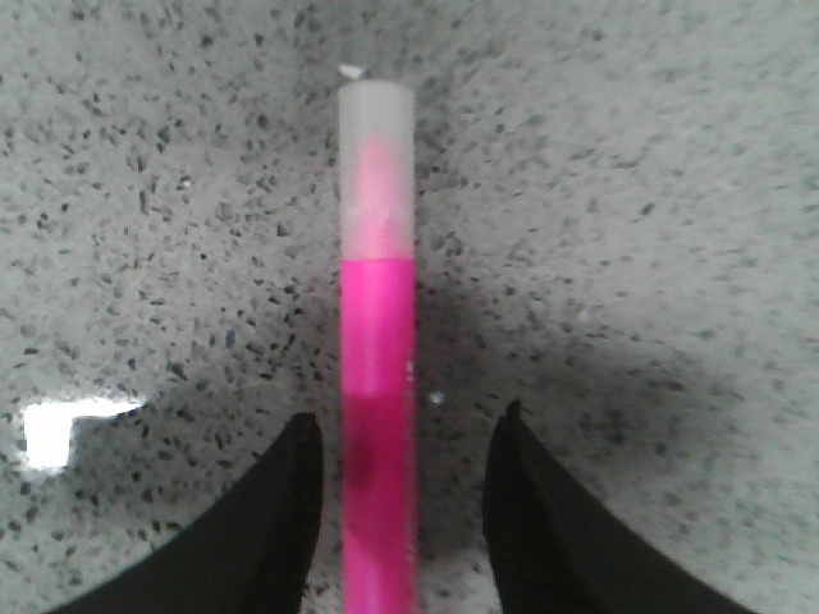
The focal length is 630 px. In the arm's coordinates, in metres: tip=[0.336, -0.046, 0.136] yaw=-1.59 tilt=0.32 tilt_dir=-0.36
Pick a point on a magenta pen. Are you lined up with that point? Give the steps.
Magenta pen: pixel (378, 385)
Where the gripper would land: (407, 458)
Gap right in the picture ≈ -0.006 m
Gap up in the picture ≈ 0.014 m
Picture right, in the arm's axes = (cos(yaw), sin(yaw)) = (cos(-1.59), sin(-1.59)) = (-0.019, -1.000)
Picture up, in the arm's axes = (-sin(yaw), cos(yaw)) = (1.000, -0.019)
Move = gap right × picture right + gap up × picture up = -0.006 × (-0.019, -1.000) + 0.014 × (1.000, -0.019) = (0.014, 0.006) m
Goal = tip + move = (0.336, -0.046) + (0.014, 0.006) = (0.350, -0.040) m
Length of the move = √(0.014² + 0.006²) = 0.015 m
Lined up (within 0.02 m)? 0.015 < 0.02, so yes
